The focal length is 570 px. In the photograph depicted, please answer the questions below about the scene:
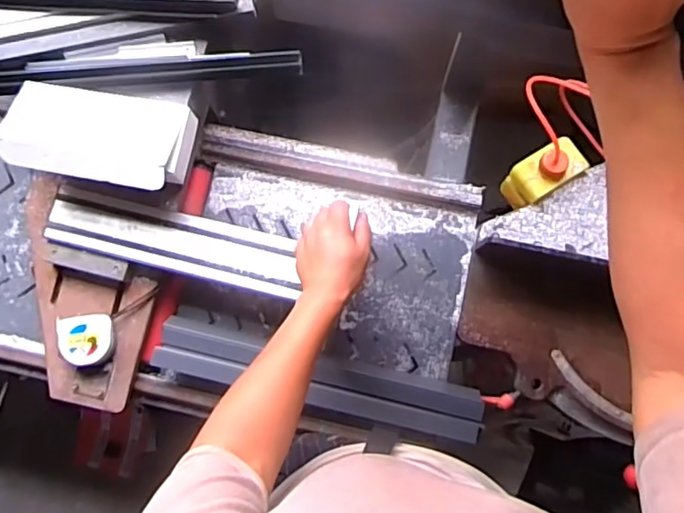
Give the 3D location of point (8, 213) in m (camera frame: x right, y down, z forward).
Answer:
(-0.511, -0.066, 0.878)

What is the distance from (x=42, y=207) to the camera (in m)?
0.82

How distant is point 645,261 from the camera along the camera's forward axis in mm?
364

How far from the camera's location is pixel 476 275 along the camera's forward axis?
81.8cm

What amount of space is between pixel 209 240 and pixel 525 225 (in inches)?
17.59

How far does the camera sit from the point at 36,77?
769 millimetres

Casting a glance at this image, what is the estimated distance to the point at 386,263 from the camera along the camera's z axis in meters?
0.84

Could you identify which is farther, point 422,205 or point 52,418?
point 52,418

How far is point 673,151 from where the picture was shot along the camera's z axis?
0.35 metres

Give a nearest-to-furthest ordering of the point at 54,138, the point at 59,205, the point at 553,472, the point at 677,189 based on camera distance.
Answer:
the point at 677,189
the point at 54,138
the point at 59,205
the point at 553,472

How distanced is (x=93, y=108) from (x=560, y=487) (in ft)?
3.48

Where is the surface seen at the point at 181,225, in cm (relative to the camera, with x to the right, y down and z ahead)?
(-21.7, -4.1, 77.3)

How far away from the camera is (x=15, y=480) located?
150.6 centimetres

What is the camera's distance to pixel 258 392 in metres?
0.53

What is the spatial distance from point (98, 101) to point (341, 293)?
1.312ft

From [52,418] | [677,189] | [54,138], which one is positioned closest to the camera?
[677,189]

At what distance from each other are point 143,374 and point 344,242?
0.38 meters

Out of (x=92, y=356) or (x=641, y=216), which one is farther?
(x=92, y=356)

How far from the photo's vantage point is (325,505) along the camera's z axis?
1.175 ft

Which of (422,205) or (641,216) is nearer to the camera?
(641,216)

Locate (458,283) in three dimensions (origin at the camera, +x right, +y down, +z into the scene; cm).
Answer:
(16.8, 3.9, 82.8)

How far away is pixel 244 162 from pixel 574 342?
0.55 metres

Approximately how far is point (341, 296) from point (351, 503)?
285 mm
